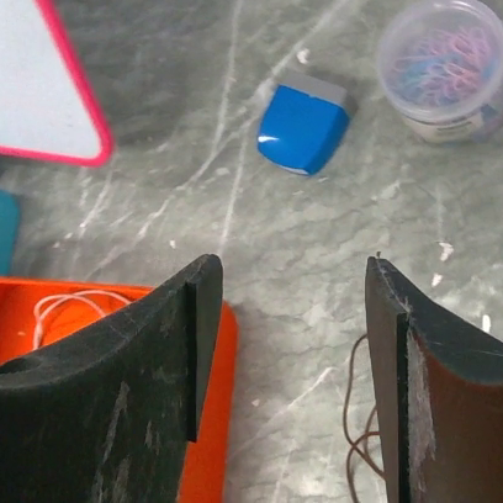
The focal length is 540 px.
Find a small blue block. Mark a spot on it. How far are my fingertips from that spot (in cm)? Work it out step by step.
Where the fingertips would meet: pixel (292, 271), depth ~ 14.9 cm
Small blue block: pixel (305, 130), depth ~ 29.4 cm
Ahead = object depth - fingertip depth = 29.4 - 14.9 = 14.5 cm
Right of the fingertips ~ 0.1 cm
Down from the fingertips ~ -6.0 cm
Total distance = sqrt(ahead**2 + right**2 + down**2) = sqrt(14.5**2 + 0.1**2 + (-6.0)**2) = 15.7 cm
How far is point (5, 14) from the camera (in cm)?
26.7
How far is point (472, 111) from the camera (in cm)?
24.0
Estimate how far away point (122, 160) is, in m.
0.359
